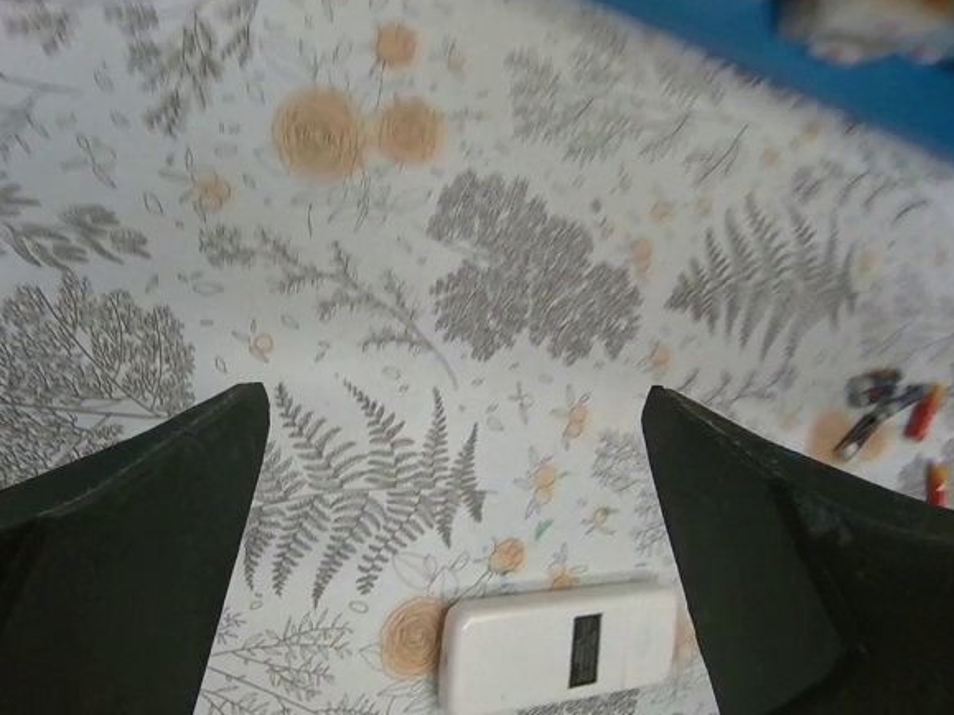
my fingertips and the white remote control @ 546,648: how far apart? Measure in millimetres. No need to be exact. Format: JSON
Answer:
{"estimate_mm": 221}
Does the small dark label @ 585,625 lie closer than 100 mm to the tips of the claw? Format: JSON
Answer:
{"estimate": false}
